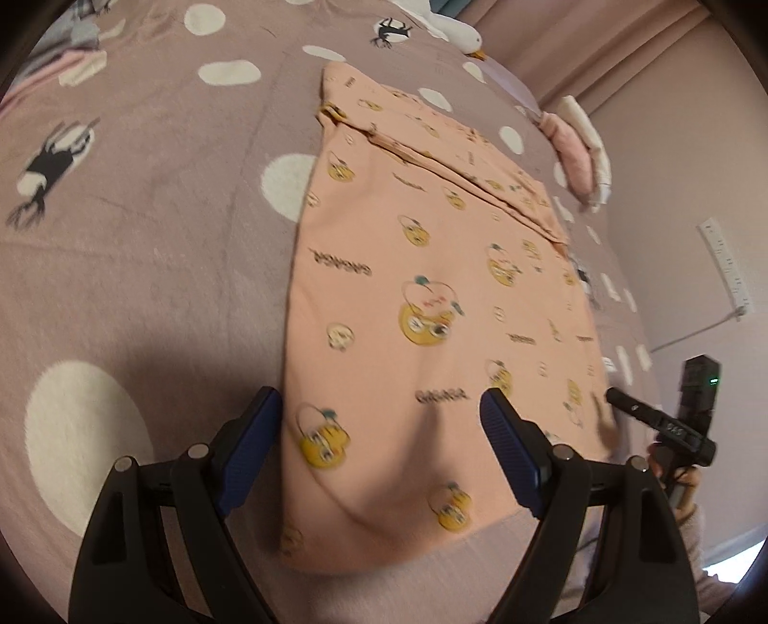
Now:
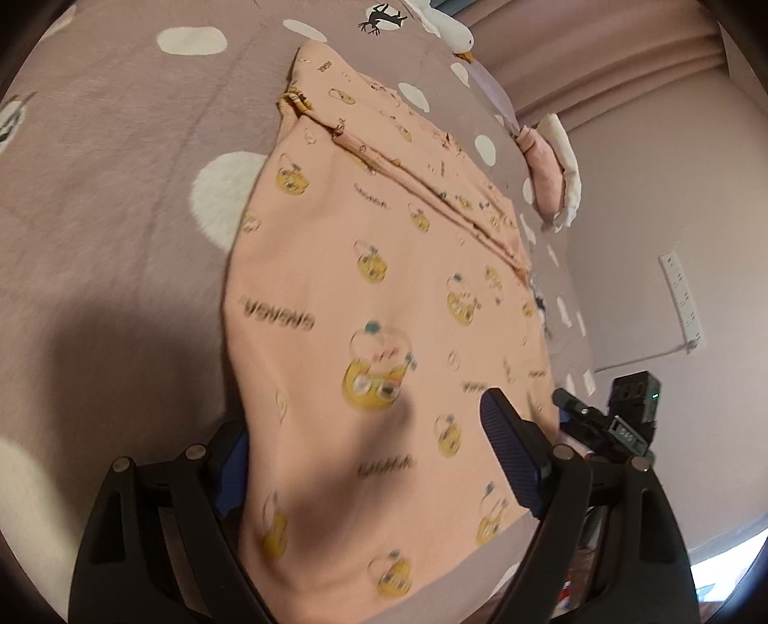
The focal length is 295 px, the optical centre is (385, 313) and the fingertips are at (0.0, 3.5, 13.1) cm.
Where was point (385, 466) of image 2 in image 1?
[442, 396]
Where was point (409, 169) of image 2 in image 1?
[439, 159]
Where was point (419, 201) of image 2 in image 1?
[452, 185]
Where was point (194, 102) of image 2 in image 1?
[247, 120]
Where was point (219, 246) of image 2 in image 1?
[289, 218]
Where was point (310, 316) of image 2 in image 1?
[367, 267]
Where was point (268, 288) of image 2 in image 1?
[331, 245]
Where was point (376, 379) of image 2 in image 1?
[428, 321]
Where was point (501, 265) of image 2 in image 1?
[538, 238]
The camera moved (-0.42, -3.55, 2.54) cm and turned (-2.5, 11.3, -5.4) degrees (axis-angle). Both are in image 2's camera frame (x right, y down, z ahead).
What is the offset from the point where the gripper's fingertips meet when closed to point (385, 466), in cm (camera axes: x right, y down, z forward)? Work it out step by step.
Match in image 1: (442, 396)
Lens distortion: too large to triangulate
Estimated depth ≈ 12.9 cm
Right of the camera ≈ 0.0 cm
Down from the camera ≈ 7.4 cm
Offset = (right, down, depth) − fingertips = (0.0, 7.4, 12.9) − (0.0, 3.5, 13.1) = (0.0, 3.9, -0.2) cm
If I closed now, would that point be between the fingertips? no
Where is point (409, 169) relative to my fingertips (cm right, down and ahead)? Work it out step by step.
Match in image 1: (439, 159)
Lens distortion: too large to triangulate
Estimated depth ≈ 23.8 cm
Right of the camera ≈ 2.1 cm
Down from the camera ≈ -12.7 cm
Offset = (right, down, depth) − fingertips = (2.1, -12.7, 23.8) − (0.0, 3.5, 13.1) = (2.1, -16.2, 10.7) cm
If I closed now, would that point be between the fingertips? no
